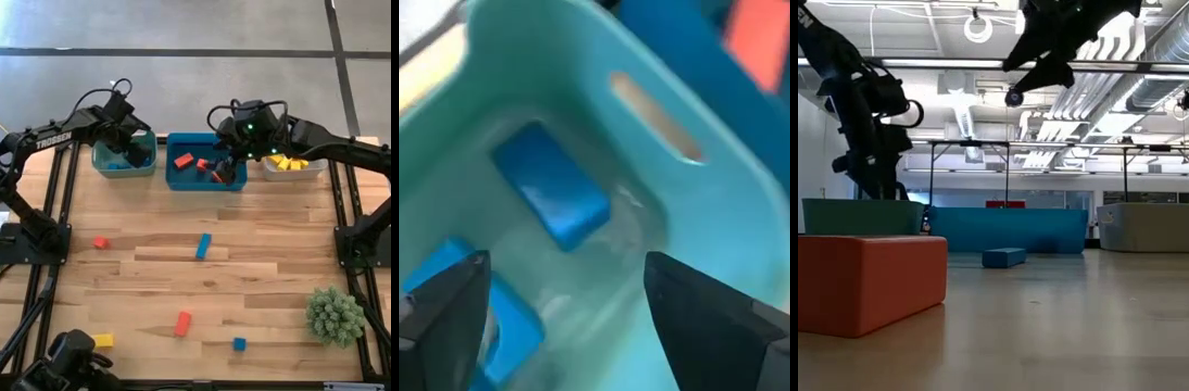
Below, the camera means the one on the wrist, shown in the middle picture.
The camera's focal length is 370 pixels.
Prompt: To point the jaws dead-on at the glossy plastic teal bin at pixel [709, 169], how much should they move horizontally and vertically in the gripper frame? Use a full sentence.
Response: To point right at the glossy plastic teal bin at pixel [709, 169], I need to shift 53 millimetres to the right and 22 millimetres up.

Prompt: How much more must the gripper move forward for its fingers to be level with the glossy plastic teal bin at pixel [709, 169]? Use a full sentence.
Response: Counting only the direction the gripper points, the glossy plastic teal bin at pixel [709, 169] is ahead of the jaw tips by 36 millimetres.

